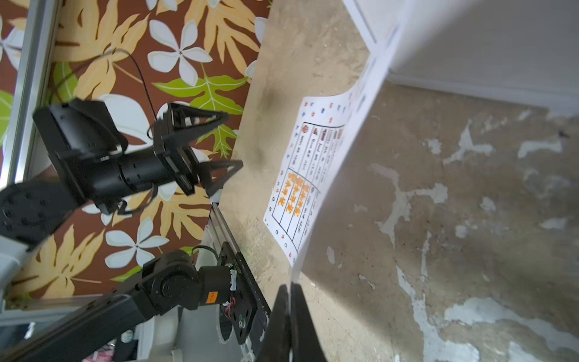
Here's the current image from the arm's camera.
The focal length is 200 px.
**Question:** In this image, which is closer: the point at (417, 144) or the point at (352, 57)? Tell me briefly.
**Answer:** Going with the point at (417, 144).

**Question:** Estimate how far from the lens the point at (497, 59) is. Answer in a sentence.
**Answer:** I'd estimate 13.6 cm.

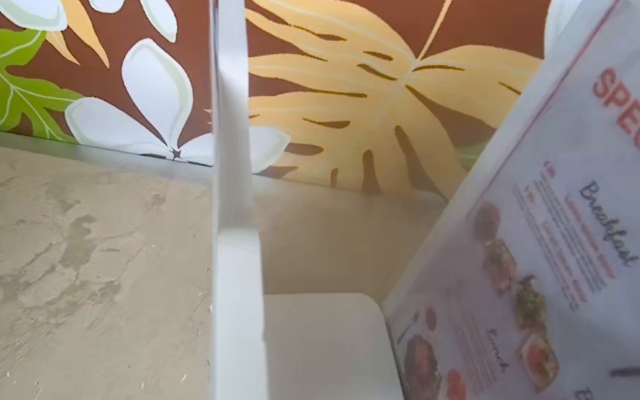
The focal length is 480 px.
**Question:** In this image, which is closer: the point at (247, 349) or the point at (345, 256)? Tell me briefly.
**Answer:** Going with the point at (247, 349).

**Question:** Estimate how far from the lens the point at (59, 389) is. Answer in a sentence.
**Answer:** I'd estimate 29.2 cm.

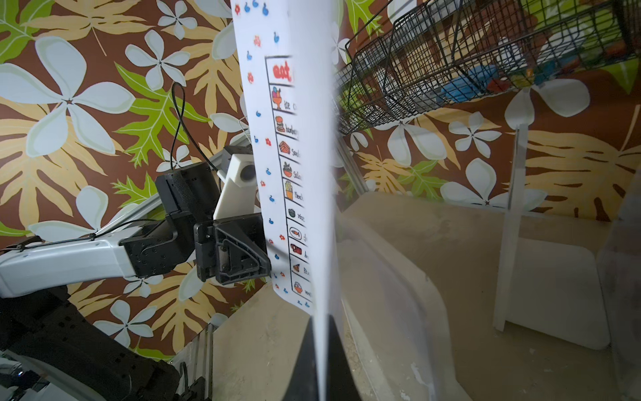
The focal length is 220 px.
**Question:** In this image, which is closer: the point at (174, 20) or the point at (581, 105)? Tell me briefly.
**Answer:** Going with the point at (581, 105).

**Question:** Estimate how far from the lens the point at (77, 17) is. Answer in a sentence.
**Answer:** I'd estimate 55.2 cm.

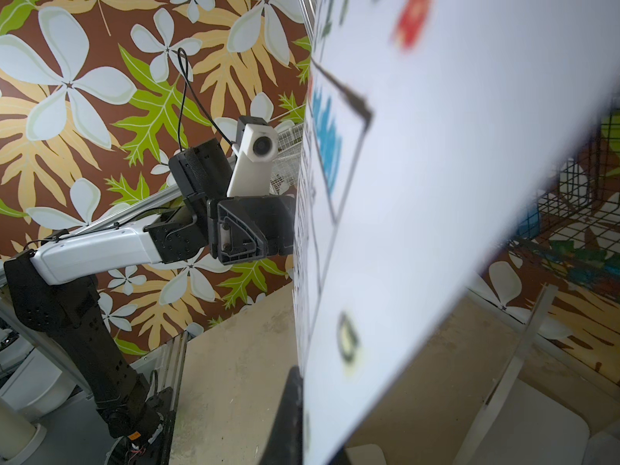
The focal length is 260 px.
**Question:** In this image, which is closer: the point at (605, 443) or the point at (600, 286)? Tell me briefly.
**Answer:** Going with the point at (600, 286).

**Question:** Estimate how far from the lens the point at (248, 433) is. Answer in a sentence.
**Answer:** I'd estimate 51.3 cm.

